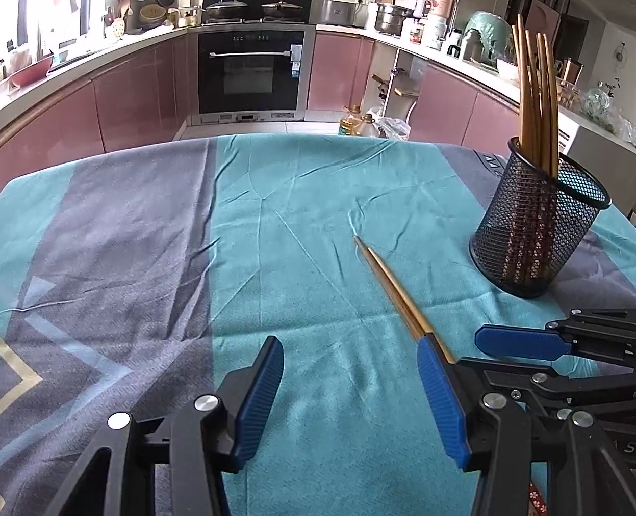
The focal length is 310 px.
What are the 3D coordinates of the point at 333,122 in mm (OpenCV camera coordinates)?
(105, -1079, 2338)

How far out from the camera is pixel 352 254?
0.227 m

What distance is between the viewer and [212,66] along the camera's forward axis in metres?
1.870

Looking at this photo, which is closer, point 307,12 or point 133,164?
point 133,164

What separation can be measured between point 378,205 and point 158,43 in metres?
1.711

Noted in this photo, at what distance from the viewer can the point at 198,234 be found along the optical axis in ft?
0.742

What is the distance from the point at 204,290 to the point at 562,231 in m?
0.250

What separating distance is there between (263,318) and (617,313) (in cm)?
21.6

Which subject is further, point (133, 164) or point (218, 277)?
point (133, 164)

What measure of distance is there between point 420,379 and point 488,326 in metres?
0.050

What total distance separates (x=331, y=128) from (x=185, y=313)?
2320 millimetres

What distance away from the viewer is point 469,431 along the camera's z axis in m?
0.065

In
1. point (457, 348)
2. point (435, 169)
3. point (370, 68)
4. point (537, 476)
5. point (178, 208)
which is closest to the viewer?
point (537, 476)

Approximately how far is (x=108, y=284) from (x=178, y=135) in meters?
2.131

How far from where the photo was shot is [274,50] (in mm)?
1872

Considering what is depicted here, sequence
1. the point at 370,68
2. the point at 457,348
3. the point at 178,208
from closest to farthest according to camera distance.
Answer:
the point at 457,348
the point at 178,208
the point at 370,68

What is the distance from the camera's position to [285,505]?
0.351 ft

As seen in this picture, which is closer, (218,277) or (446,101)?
(218,277)

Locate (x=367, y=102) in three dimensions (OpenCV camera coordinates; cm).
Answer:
(31.8, -105.5, 192.5)

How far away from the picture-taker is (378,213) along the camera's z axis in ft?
0.877

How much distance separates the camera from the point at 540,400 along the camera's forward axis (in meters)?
0.089

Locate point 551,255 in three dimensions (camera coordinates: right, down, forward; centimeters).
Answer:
(17.3, -0.2, 18.8)

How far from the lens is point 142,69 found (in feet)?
3.569
